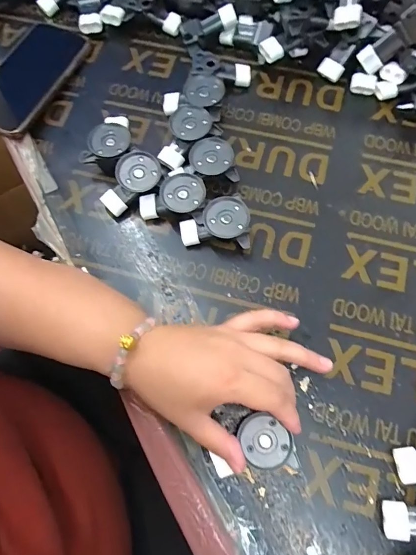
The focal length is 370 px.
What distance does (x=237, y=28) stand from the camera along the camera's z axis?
458 mm

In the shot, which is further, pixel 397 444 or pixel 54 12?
pixel 54 12

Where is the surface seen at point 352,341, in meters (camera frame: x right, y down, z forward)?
(0.133, 0.060, 0.338)

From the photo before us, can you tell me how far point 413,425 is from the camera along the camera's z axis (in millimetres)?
309

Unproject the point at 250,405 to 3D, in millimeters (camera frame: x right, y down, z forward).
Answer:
(31, 92, 260)

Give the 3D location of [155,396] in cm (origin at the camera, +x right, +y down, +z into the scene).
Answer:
(-3.9, 8.9, 27.1)

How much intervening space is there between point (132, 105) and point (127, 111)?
1.1cm

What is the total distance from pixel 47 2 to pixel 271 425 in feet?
1.821

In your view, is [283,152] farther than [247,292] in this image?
Yes

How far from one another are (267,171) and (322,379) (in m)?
0.222

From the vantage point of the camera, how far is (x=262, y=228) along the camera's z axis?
38.3 centimetres

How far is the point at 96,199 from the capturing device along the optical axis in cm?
39.2

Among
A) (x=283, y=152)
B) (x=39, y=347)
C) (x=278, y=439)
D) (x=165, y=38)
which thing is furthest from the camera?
(x=165, y=38)

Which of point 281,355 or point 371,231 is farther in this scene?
point 371,231

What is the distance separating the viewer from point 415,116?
0.418m

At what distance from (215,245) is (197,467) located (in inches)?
8.09

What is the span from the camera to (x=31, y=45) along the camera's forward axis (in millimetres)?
487

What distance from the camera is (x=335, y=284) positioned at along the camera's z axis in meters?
0.359

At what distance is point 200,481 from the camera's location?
0.295 m

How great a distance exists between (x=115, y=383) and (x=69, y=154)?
261 mm

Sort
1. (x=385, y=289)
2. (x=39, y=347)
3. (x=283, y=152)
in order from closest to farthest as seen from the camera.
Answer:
(x=39, y=347)
(x=385, y=289)
(x=283, y=152)

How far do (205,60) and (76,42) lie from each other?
0.169 m

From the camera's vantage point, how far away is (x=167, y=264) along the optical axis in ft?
1.210
